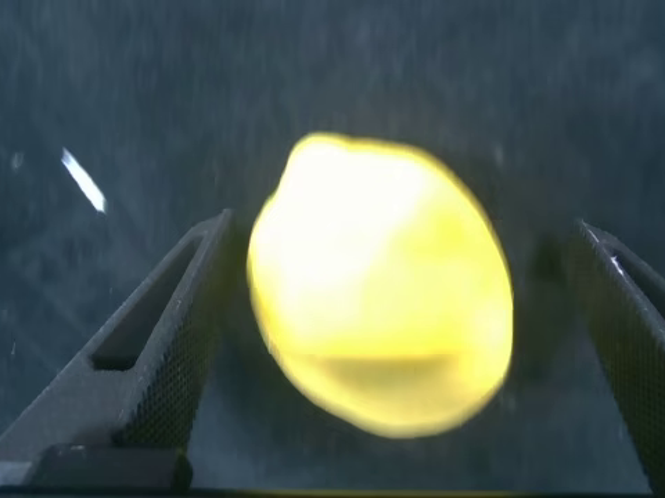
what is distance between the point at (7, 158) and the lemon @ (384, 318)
Just about 0.138 m.
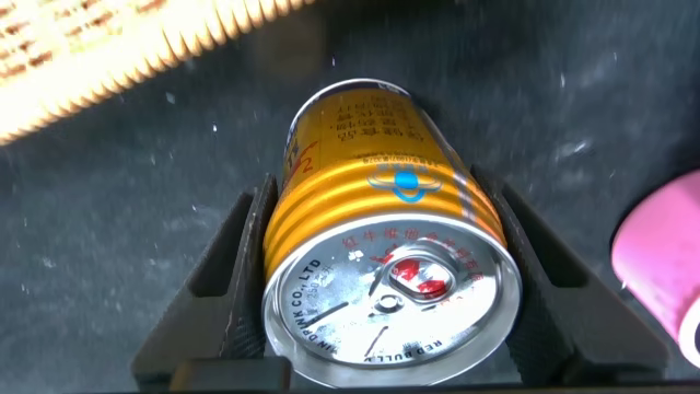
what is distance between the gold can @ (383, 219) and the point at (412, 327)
Just about 0.035 m.
